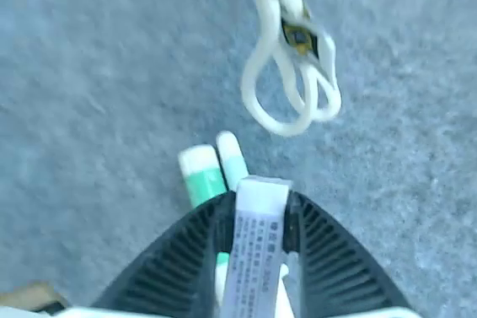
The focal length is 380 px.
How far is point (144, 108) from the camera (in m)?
0.22
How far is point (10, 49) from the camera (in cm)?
24.0
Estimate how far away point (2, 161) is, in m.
0.23
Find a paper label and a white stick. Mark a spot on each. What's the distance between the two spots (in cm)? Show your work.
Paper label: at (254, 266), depth ≈ 11.9 cm
White stick: at (263, 191), depth ≈ 12.4 cm
Difference across the image ≈ 2.3 cm
Depth difference = 12.4 - 11.9 = 0.5 cm
Distance = √(difference across the image² + depth difference²) = √(2.3² + 0.5²) = 2.4 cm
